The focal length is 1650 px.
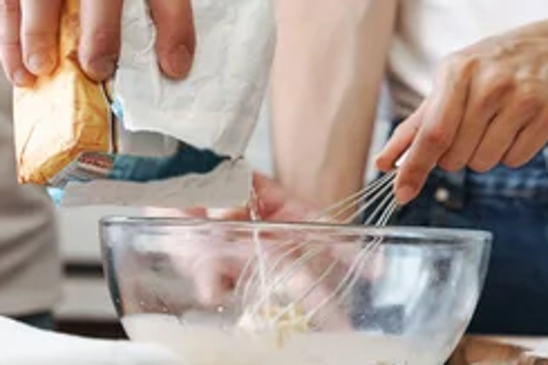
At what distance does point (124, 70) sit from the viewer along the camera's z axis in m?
0.87

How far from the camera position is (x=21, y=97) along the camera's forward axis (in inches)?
35.4

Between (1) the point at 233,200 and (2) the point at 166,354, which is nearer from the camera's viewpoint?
(2) the point at 166,354

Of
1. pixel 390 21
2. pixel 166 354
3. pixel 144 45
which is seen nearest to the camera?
pixel 166 354

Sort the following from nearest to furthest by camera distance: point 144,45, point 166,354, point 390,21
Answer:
point 166,354, point 144,45, point 390,21

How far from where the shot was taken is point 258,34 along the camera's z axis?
3.00ft

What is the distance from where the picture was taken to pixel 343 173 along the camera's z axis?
138 centimetres

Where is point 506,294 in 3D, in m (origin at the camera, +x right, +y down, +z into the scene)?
(0.19, 0.09, 1.37)

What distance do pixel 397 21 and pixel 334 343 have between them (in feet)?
1.92

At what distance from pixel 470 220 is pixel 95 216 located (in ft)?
4.31

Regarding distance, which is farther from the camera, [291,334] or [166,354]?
[291,334]

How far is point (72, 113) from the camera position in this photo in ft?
2.78

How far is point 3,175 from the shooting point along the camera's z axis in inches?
53.8

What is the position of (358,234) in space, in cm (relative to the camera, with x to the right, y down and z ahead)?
(5, 3, 92)

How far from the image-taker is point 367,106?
1398 mm

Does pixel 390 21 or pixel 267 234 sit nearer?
pixel 267 234

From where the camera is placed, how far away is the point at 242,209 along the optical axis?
116cm

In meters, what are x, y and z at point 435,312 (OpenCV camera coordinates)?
(0.09, 0.07, 0.95)

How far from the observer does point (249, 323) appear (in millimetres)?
931

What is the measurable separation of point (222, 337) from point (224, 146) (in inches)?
4.3

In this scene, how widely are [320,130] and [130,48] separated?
1.71ft

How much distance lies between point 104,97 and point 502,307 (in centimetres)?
60

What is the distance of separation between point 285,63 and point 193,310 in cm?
50
